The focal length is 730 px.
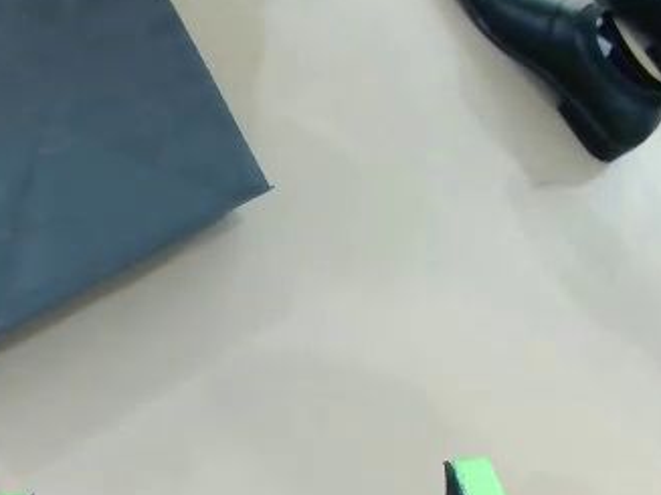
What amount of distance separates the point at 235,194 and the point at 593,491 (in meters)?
0.36

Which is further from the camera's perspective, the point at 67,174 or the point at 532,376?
the point at 532,376

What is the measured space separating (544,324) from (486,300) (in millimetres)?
59

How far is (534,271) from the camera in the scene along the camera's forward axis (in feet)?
1.95

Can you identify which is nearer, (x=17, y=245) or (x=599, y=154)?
(x=17, y=245)

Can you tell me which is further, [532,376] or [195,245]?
[532,376]

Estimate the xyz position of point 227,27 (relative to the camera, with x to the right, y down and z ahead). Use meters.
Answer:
(-0.080, -0.178, 0.573)

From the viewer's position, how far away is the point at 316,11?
2.035 feet

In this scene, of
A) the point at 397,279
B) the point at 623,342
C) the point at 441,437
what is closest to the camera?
the point at 441,437

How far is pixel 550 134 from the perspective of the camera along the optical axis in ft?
2.23

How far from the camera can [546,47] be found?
0.66m

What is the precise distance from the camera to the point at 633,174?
0.71 m

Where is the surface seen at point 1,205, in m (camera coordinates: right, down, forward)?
(-0.172, -0.024, 0.359)

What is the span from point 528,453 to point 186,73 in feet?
1.18

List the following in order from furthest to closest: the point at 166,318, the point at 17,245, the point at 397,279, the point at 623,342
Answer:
the point at 623,342 > the point at 397,279 > the point at 166,318 > the point at 17,245

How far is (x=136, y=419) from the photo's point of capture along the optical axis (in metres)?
0.42

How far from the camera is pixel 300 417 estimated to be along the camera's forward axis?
0.46 m

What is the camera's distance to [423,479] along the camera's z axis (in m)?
0.48

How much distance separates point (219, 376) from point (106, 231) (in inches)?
4.78

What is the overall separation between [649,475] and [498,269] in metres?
0.22

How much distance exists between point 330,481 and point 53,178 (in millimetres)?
250

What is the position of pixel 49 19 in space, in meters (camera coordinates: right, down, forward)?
(-0.159, -0.135, 0.392)

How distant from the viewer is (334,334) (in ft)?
1.62
